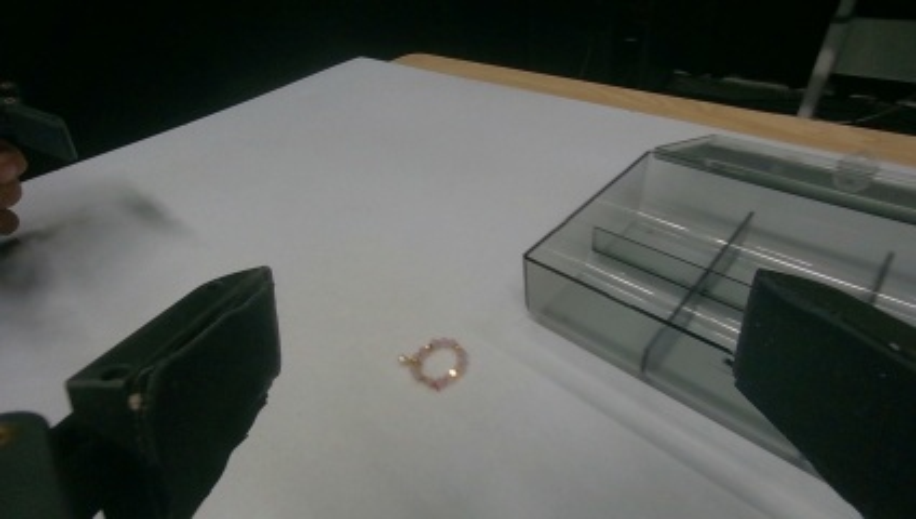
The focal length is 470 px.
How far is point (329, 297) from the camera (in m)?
0.271
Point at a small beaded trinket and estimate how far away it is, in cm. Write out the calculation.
Location: (437, 344)
Edges: (415, 379), (457, 342)
Span in the image = √((457 - 415)² + (379 - 342)²) = 56 px
True span ≈ 2.8 cm
Depth = focal length · true span / span in the image = 470 · 2.8 / 56 = 23.5 cm
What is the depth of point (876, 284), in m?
0.214
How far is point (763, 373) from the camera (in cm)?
8.2
